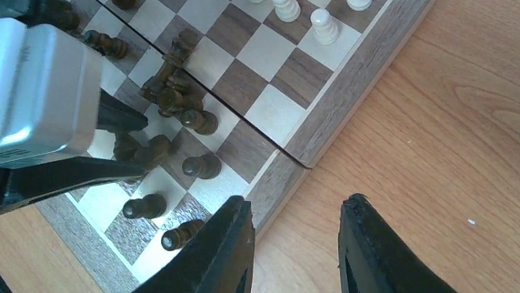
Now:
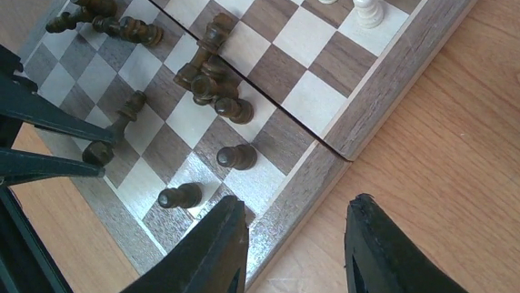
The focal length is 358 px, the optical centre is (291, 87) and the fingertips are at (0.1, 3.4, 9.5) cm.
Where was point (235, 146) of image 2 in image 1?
[200, 156]
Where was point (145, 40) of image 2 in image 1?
[109, 53]
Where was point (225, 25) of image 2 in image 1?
[190, 40]
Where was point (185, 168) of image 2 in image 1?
[149, 179]
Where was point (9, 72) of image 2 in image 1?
out of view
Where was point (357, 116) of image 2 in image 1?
[315, 127]
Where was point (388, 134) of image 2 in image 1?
[344, 142]
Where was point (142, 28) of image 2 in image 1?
[106, 42]
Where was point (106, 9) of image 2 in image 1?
[68, 22]
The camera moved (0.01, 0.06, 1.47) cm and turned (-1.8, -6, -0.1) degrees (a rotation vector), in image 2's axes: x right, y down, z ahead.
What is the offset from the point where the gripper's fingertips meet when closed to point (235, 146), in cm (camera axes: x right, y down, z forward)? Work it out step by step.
Same point in image 1: (200, 156)
Lens distortion: small
With the camera's turn undone = (200, 156) rotated by (1.8, 6, 0.1) degrees = (239, 143)
Disparity in x = 239 - 235 = 4 px, too small to triangulate
Depth: about 21.5 cm
Right of the camera = (x - centre x) * depth / focal length = (235 - 291) * 21.5 / 358 = -3.4 cm
Down from the camera = (y - centre y) * depth / focal length = (146 - 87) * 21.5 / 358 = 3.5 cm
From the fingertips = (right, down, depth) - fingertips = (-3.4, 3.5, 21.5) - (0.1, 3.4, 9.5) = (-3.5, 0.1, 12.0) cm
Between the fingers? no
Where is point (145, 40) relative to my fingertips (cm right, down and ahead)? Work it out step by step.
Same point in image 1: (109, 53)
Lens distortion: small
With the camera's turn undone = (109, 53) rotated by (1.8, 6, 0.1) degrees = (153, 43)
Disparity in x = 153 - 145 = 8 px, too small to triangulate
Depth: about 25.6 cm
Right of the camera = (x - centre x) * depth / focal length = (145 - 291) * 25.6 / 358 = -10.4 cm
Down from the camera = (y - centre y) * depth / focal length = (40 - 87) * 25.6 / 358 = -3.4 cm
From the fingertips = (right, down, depth) - fingertips = (-10.4, -3.4, 25.6) - (0.1, 3.4, 9.5) = (-10.5, -6.8, 16.1) cm
Between the fingers? no
